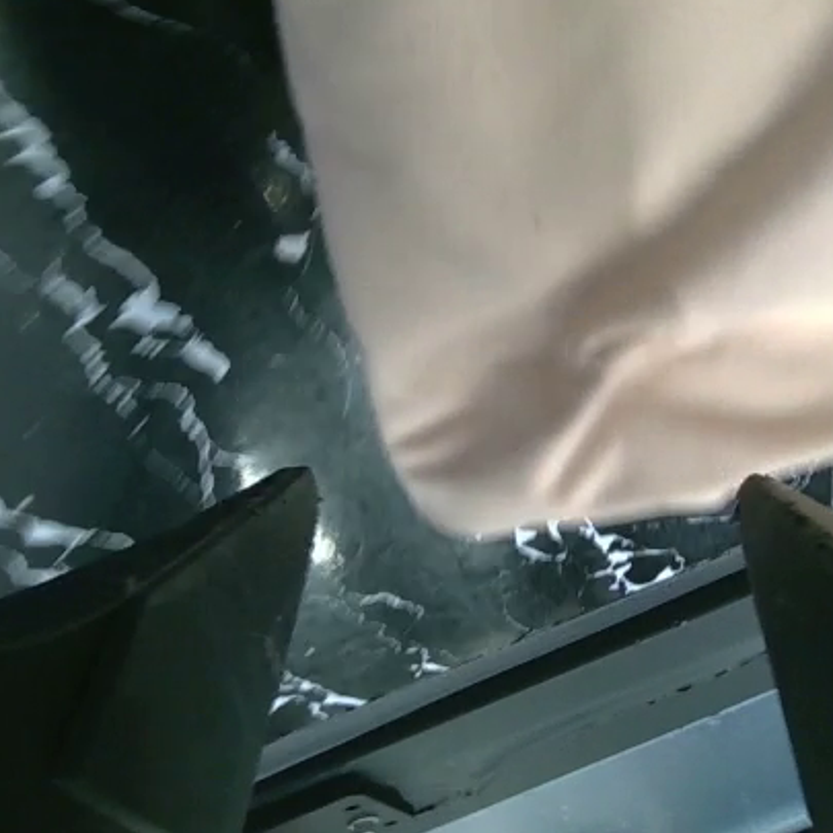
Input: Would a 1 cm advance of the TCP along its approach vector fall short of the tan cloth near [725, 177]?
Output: Yes
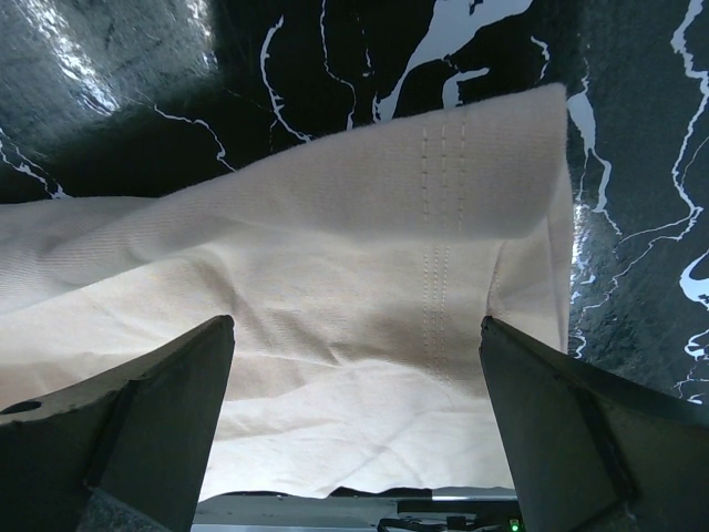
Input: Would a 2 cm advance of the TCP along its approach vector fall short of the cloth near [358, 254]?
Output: No
